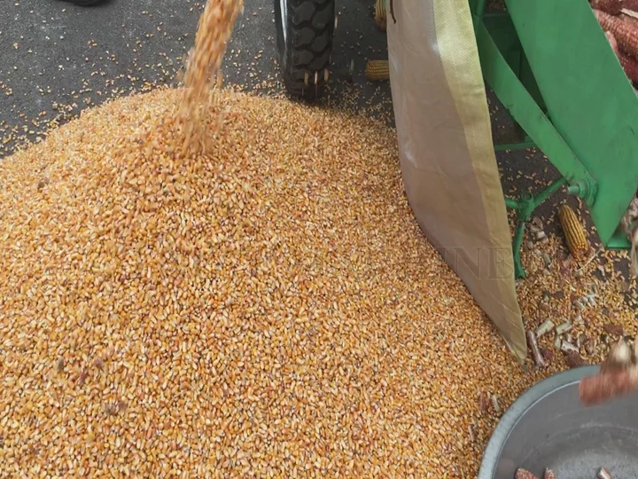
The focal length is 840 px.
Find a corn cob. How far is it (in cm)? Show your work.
Location: (573, 231)
Edges: (563, 205), (582, 256)
Span in pixels = sqrt((582 - 563)^2 + (256 - 205)^2) = 54 px
Real span ≈ 15.0 cm
Distance = focal length * real span / span in pixels = 840 * 15.0 / 54 = 233.3 cm
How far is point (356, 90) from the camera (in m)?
2.563
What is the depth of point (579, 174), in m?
1.662
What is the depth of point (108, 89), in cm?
252.3
